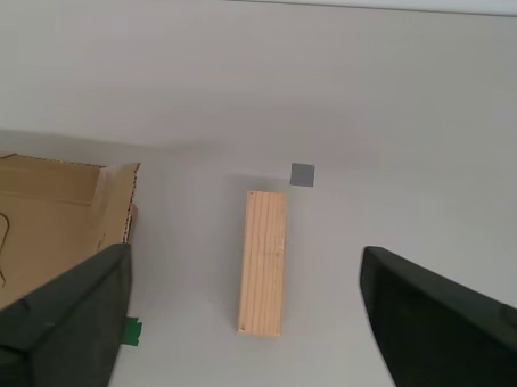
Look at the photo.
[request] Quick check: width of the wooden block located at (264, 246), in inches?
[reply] 1.3 in
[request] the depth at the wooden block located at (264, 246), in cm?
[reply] 38.5 cm
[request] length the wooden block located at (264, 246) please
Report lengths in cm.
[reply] 12.4 cm
